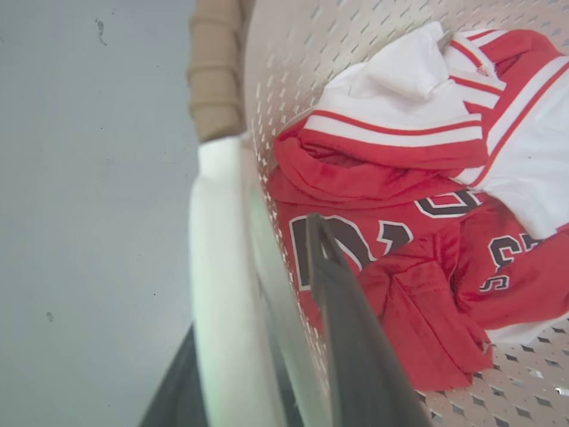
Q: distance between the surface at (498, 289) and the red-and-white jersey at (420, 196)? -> around 9.2 centimeters
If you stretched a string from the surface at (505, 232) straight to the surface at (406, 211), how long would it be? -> around 7.4 centimeters
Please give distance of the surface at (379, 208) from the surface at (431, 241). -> around 4.6 centimeters
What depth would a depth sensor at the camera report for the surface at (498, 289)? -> around 21.5 centimeters
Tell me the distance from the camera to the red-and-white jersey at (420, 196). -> around 22.4 centimeters
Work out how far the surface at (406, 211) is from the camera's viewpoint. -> around 22.2 centimeters
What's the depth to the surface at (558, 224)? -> around 20.9 centimeters
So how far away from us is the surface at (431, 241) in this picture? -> around 21.8 centimeters
